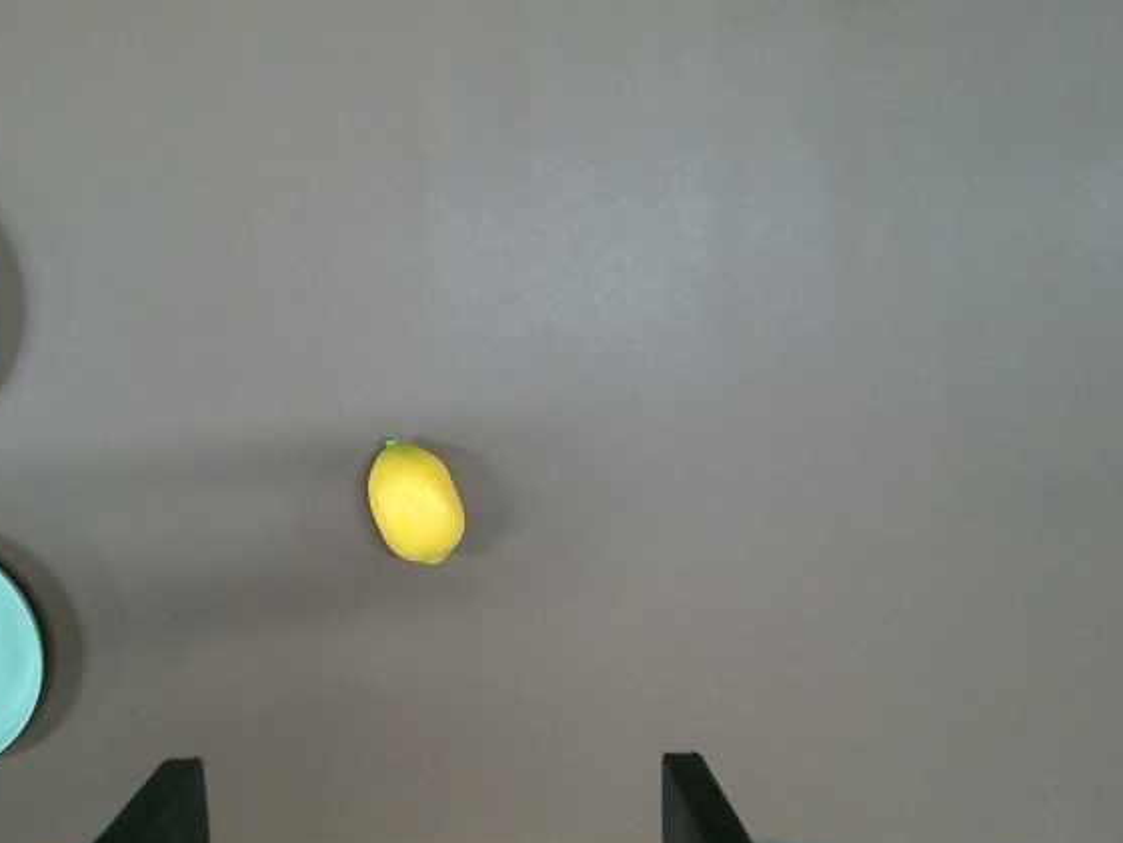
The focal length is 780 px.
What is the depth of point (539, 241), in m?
0.549
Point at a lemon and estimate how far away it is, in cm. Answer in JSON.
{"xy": [413, 495], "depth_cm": 52.2}
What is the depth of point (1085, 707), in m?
0.617
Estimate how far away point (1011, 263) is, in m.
0.553
